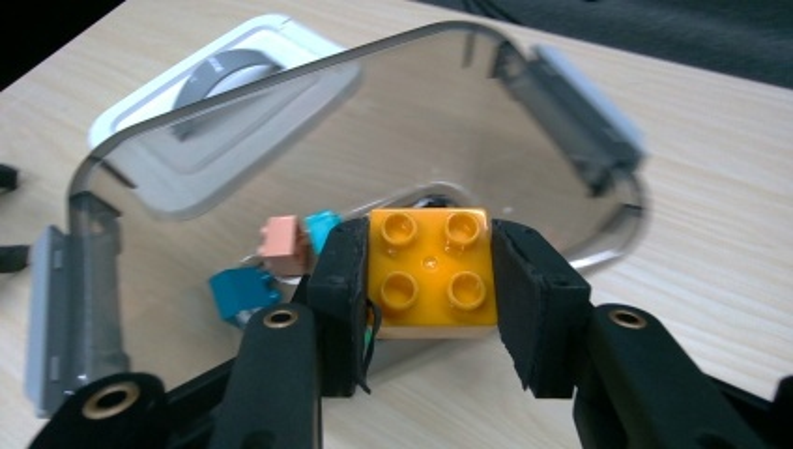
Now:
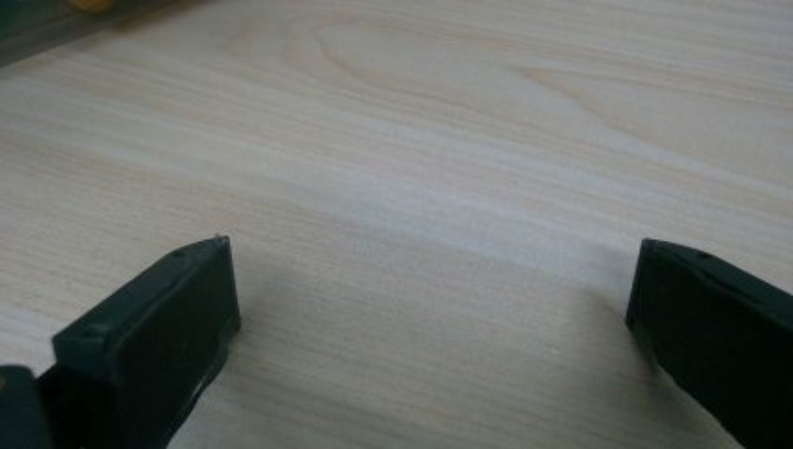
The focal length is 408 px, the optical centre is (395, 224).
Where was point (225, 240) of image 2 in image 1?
on the gripper
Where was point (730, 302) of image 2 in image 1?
on the gripper
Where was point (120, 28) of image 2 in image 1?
[406, 361]
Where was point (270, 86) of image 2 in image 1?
[493, 427]
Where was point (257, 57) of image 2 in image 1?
[484, 400]
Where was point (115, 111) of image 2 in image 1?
[410, 428]
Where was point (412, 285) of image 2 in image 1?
out of view
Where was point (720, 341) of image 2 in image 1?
on the gripper
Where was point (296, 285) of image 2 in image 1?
out of view
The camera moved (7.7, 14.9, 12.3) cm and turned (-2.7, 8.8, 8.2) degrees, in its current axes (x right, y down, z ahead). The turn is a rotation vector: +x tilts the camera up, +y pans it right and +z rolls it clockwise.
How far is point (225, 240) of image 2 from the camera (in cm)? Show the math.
In image 1: it moves with the camera, so can't triangulate
Estimated depth ≈ 7.8 cm
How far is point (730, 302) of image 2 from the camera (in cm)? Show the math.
In image 1: it moves with the camera, so can't triangulate
Estimated depth ≈ 6.2 cm
